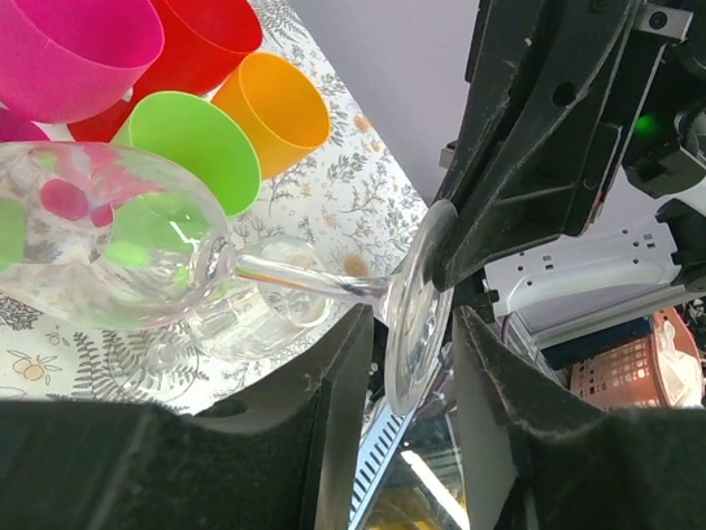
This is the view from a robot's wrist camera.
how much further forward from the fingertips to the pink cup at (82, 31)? 0.236 m
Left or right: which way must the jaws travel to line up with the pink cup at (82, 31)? left
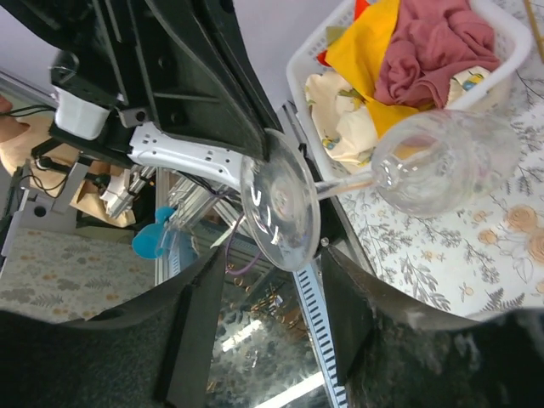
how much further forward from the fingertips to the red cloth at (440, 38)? 0.320 m
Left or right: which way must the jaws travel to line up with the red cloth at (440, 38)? right
